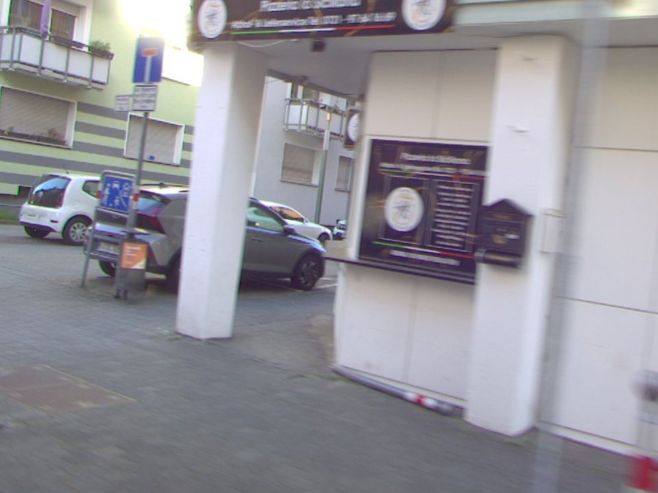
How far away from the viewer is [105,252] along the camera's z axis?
10.1 meters

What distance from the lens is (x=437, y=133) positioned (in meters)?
5.85

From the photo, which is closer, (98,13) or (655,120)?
(655,120)

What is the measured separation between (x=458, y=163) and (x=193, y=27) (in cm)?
313

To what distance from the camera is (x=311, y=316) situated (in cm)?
949

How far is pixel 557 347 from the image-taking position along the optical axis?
16.7 ft

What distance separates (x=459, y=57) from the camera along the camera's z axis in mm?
5724

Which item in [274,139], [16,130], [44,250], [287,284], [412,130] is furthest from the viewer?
[274,139]

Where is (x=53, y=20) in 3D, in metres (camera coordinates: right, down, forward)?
(-7.85, -6.38, 21.06)

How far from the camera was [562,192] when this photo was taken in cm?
505

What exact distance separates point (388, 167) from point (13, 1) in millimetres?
17578

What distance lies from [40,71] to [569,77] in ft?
56.8

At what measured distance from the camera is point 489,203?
5.08 metres

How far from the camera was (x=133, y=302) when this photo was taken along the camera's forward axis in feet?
30.4

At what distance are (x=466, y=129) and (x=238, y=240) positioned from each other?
2800mm

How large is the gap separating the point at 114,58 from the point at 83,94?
147 cm

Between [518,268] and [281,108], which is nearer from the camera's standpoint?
[518,268]

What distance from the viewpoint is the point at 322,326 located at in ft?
28.7

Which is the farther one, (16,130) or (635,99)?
(16,130)

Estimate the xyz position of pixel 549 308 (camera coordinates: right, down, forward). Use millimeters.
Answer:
(1732, 476, 5114)

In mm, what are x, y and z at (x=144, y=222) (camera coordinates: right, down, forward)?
(-2473, -331, 9810)

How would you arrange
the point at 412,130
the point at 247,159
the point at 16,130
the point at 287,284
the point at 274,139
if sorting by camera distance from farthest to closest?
the point at 274,139, the point at 16,130, the point at 287,284, the point at 247,159, the point at 412,130

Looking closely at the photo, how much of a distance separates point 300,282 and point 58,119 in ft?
41.1
